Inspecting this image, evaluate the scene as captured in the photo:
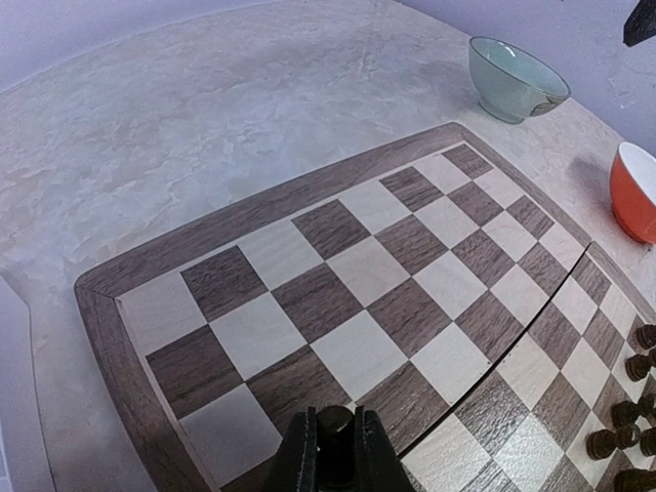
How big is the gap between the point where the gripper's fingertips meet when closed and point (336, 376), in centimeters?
4.4

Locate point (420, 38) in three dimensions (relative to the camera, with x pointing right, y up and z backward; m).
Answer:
(0.133, 0.303, -0.457)

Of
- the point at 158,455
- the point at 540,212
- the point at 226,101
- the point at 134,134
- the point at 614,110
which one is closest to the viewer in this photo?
the point at 158,455

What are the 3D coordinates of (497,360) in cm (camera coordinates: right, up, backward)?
(7.8, -5.3, -15.0)

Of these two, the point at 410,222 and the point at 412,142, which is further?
the point at 412,142

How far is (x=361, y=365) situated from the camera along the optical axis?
0.468 ft

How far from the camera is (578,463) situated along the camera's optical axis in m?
0.121

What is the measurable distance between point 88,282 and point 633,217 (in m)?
0.401

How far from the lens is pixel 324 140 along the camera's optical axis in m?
0.267

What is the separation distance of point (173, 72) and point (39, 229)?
0.685 ft

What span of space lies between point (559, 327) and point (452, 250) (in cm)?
7.4

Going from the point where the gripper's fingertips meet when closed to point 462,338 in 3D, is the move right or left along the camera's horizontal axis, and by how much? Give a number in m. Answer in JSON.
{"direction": "right", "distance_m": 0.060}

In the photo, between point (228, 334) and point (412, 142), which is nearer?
point (228, 334)

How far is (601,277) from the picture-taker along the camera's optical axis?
19.2 centimetres

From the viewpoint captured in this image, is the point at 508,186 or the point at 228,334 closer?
the point at 228,334

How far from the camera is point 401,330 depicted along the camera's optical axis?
0.506 ft

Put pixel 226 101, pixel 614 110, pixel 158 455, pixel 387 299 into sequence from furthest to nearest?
pixel 614 110, pixel 226 101, pixel 387 299, pixel 158 455

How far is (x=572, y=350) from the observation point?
0.158m

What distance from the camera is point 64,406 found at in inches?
5.09

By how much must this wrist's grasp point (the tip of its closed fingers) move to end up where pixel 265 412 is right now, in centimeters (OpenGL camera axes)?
(-2.5, -1.2, -3.2)

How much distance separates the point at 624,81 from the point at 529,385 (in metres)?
0.597

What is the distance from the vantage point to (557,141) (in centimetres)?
34.2

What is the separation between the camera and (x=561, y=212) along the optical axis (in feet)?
0.734

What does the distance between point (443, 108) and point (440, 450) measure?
12.14 inches

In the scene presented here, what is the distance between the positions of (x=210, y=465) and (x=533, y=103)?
14.44 inches

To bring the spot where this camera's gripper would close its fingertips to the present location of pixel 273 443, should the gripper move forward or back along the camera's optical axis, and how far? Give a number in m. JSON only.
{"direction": "forward", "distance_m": 0.025}

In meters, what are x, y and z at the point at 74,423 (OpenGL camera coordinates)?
(-0.119, -0.083, -0.126)
